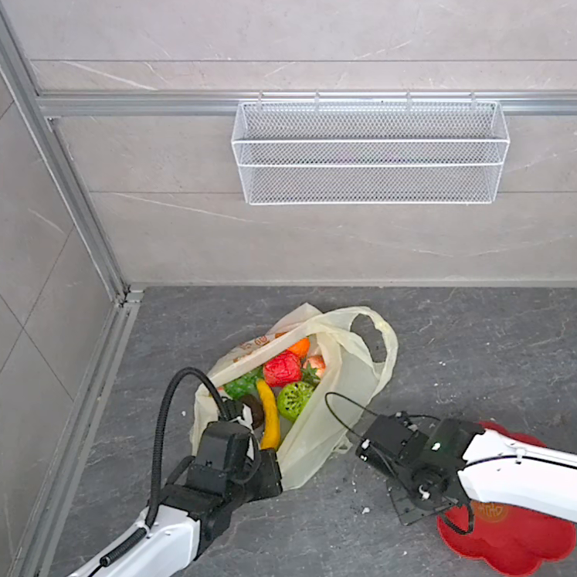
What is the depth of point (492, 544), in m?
0.855
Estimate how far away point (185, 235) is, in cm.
115.8
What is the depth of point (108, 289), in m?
1.232
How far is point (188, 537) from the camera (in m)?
0.592
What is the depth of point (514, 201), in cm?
109.5
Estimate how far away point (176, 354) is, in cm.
111.7
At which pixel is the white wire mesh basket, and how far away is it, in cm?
(323, 165), 94.5 cm
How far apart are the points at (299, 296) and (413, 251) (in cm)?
26.3
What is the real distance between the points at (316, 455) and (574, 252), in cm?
70.2
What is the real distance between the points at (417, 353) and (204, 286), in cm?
49.1
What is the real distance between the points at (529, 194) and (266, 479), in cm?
71.5
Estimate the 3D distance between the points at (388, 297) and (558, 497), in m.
0.736
